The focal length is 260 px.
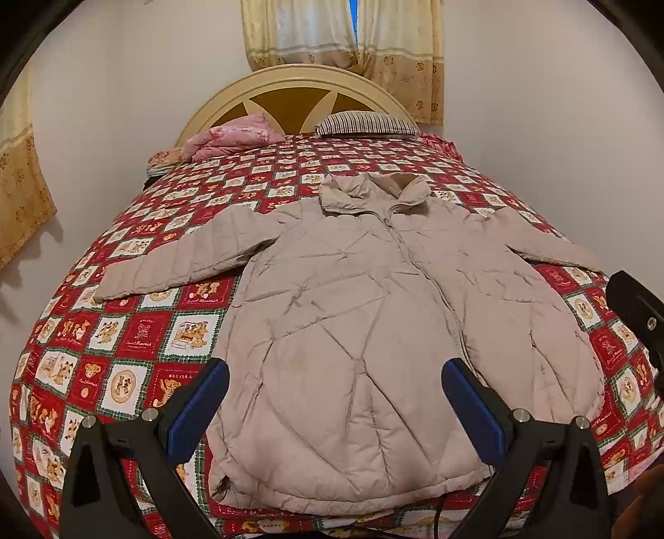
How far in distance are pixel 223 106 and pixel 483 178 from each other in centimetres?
158.1

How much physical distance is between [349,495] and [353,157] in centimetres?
102.6

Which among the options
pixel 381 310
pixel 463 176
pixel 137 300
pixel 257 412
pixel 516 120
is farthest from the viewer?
pixel 516 120

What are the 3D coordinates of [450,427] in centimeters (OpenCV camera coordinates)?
(9.9, 12.1, 17.5)

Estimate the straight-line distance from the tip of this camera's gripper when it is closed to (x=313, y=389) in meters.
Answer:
0.10

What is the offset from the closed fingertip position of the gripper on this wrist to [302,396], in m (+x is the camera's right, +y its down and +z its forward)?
(-0.026, 0.061, 0.072)

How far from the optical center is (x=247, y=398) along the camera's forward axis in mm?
207

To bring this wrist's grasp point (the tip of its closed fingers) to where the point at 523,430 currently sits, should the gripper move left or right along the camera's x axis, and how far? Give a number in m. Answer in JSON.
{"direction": "right", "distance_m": 0.058}

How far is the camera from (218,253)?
1.294 feet

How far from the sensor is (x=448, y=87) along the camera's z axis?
4.268 feet

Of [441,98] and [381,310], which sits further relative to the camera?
[441,98]

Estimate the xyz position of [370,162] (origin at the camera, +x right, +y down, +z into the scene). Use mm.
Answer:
(140, -454, 875)

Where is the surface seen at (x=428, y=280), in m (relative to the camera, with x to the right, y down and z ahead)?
(0.120, -0.005, 0.307)

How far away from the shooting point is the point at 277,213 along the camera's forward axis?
1.623ft

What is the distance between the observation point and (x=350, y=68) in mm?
1242

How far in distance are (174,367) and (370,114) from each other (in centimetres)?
153.2

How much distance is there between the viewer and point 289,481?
0.16m

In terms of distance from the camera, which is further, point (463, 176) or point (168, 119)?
point (168, 119)

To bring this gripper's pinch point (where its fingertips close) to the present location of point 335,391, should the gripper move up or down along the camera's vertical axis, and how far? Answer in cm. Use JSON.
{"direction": "down", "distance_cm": 5.6}

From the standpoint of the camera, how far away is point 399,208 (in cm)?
51.1

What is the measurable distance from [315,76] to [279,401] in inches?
69.60

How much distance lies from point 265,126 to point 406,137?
83.7 centimetres

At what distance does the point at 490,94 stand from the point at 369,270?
75.84 inches

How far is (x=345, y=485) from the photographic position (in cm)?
15.5

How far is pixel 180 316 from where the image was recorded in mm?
330

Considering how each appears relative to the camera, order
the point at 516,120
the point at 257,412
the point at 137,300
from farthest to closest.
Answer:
the point at 516,120 > the point at 137,300 > the point at 257,412

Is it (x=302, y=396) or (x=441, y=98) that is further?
(x=441, y=98)
